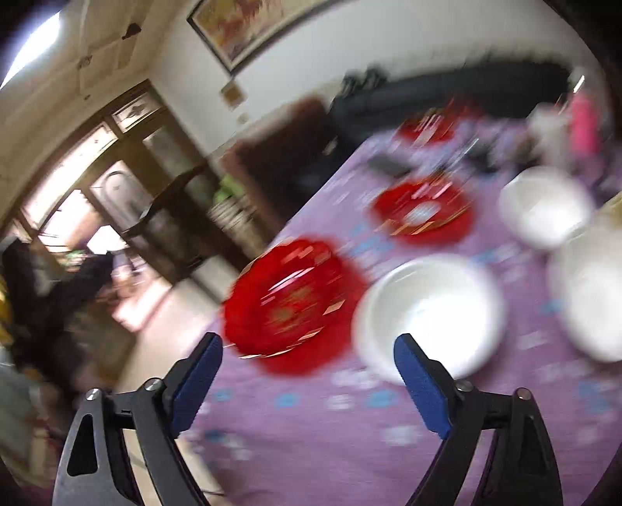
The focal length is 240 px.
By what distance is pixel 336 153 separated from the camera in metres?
1.42

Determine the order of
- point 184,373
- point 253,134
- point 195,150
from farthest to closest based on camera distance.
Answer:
1. point 195,150
2. point 253,134
3. point 184,373

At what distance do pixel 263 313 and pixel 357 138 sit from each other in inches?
58.13

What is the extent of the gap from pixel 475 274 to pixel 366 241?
18.6 centimetres

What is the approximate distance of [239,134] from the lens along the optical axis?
240.1 centimetres

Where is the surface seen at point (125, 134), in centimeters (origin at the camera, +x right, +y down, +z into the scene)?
(-234.0, -172.5, 203.2)

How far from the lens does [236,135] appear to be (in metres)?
2.43

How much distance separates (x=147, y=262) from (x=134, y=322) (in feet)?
2.99

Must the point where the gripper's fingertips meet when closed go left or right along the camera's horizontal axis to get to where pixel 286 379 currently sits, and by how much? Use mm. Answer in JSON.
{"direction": "left", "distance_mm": 25}

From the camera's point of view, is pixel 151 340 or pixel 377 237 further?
pixel 151 340

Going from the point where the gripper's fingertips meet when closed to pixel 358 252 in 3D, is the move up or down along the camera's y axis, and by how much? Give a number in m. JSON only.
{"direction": "up", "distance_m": 0.059}

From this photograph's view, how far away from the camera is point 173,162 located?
8.606 feet

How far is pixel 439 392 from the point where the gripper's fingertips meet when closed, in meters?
0.08

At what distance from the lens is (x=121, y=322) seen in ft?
7.79

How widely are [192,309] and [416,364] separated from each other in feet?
7.88

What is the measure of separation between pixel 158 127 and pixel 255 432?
3.56 m

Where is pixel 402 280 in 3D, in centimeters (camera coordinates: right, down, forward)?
(9.5, 1.2, 22.5)

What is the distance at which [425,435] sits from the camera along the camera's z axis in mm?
145

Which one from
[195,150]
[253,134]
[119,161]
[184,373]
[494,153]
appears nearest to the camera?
[184,373]

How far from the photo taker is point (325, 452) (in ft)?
0.57

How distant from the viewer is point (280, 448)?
0.20 metres

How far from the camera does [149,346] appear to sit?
216.0cm

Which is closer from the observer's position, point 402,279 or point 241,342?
point 402,279

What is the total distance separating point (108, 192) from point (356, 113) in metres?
2.85

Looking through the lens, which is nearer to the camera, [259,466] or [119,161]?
[259,466]

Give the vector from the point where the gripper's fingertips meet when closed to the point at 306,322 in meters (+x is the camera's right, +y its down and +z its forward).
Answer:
(-0.001, 0.032, 0.172)

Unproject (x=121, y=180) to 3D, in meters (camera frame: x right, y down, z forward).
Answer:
(-2.303, -1.091, 2.138)
